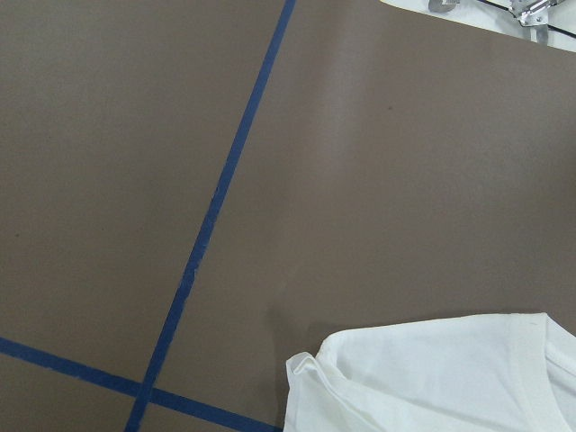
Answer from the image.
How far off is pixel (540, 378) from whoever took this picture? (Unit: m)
Maybe 0.309 metres.
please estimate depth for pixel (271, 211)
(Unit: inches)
That's 13.6 inches.
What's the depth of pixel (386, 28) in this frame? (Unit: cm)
40.8 centimetres from the camera.
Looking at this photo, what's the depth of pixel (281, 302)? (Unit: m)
I'd say 0.322 metres.
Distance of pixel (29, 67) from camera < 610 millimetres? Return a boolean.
True
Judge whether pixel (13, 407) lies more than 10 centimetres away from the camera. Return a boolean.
True
